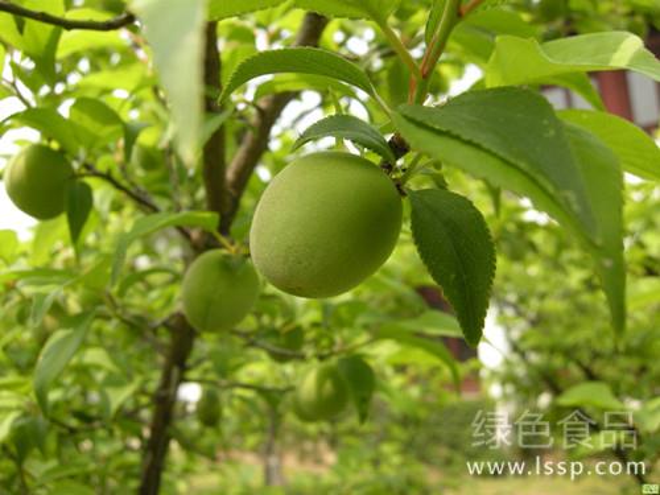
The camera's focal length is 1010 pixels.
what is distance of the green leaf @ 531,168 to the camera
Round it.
0.20 m
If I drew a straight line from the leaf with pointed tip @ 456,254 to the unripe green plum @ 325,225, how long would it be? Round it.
0.04 m
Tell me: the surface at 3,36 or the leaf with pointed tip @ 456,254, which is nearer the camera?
the leaf with pointed tip @ 456,254
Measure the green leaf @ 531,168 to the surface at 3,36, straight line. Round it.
0.24 m
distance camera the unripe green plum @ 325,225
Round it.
0.24 m
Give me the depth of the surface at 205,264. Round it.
0.38 m
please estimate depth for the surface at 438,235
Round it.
0.26 m
